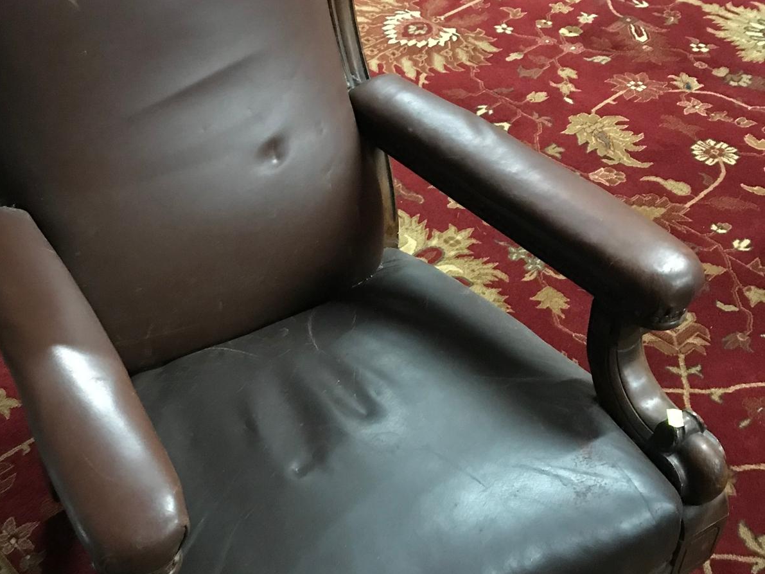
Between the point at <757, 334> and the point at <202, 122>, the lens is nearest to the point at <202, 122>.
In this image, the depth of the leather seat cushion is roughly 1.33 m.
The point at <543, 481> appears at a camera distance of 1.35 m.
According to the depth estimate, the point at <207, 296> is 1.53 m from the camera.
